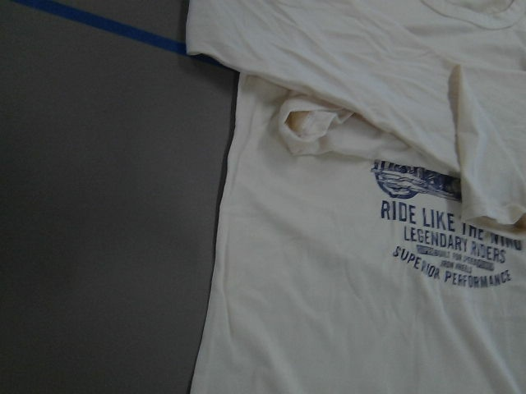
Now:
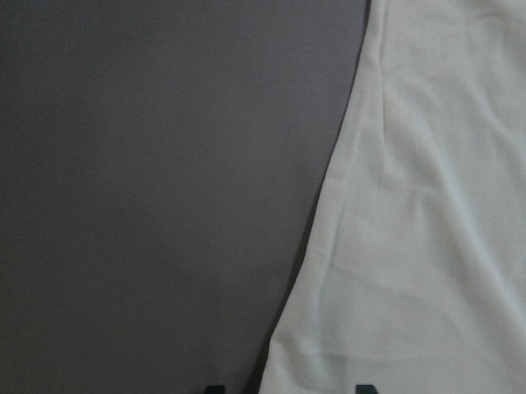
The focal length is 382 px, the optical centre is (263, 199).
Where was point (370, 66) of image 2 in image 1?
[218, 290]
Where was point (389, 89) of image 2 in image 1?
[232, 303]
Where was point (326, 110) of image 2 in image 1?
[190, 327]
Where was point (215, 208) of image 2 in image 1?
out of view
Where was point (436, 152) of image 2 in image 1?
[267, 339]
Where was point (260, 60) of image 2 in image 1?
[142, 302]
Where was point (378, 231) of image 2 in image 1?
out of view
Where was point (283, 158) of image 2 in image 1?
[163, 368]
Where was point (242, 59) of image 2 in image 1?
[129, 304]
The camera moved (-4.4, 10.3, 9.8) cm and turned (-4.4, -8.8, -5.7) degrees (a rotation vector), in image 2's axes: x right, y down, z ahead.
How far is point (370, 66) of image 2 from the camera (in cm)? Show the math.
Match in image 1: (218, 290)
Lens distortion: small
Without the rotation = (218, 290) rotated by (4.4, 8.8, 5.7) degrees = (270, 257)
Parallax in y = 257 - 66 = 191 px
Pixels from centre = 257 - 199 = 58 px
Depth = (focal length × move down - pixels from centre × move ahead) / parallax = (382 × 10.3 - 58 × 9.8) / 191 = (3934.6 - 568.4) / 191 = 3366.2 / 191 = 17.6 cm
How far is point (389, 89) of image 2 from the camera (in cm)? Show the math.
Match in image 1: (232, 303)
Lens distortion: small
Without the rotation = (232, 303) rotated by (4.4, 8.8, 5.7) degrees = (282, 271)
Parallax in y = 271 - 89 = 182 px
Pixels from centre = 271 - 199 = 72 px
Depth = (focal length × move down - pixels from centre × move ahead) / parallax = (382 × 10.3 - 72 × 9.8) / 182 = (3934.6 - 705.6) / 182 = 3229 / 182 = 17.7 cm
